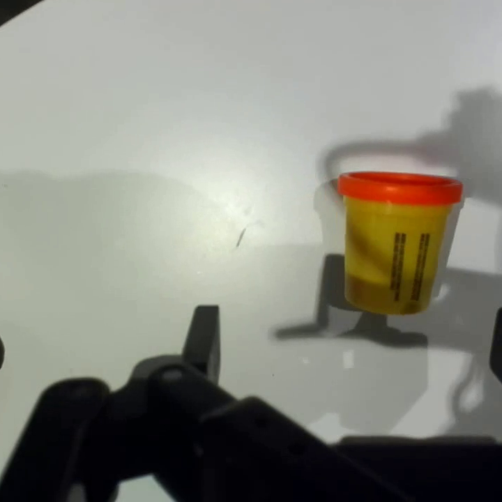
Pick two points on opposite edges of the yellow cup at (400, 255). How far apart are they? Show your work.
True span ≈ 6.5 cm
Opposite edges: (400, 173), (400, 314)
Span in the image = 314 - 173 = 141 px
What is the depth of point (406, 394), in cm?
25.7
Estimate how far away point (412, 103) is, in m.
0.238
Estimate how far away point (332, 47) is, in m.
0.241
